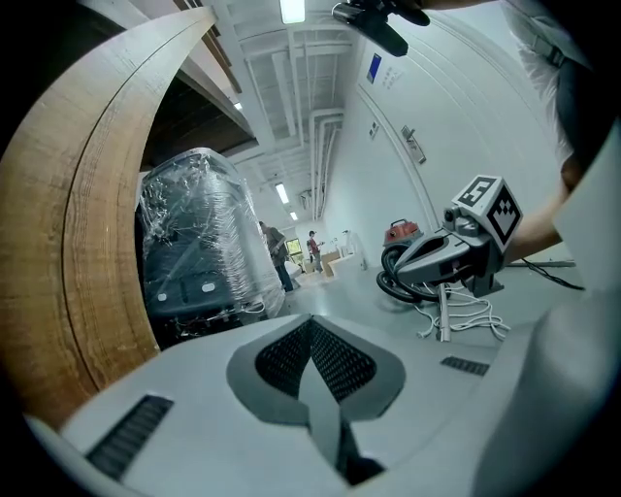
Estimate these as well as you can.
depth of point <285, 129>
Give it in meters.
2.15

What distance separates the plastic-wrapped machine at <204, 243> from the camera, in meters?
0.51

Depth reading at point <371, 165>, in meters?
1.64

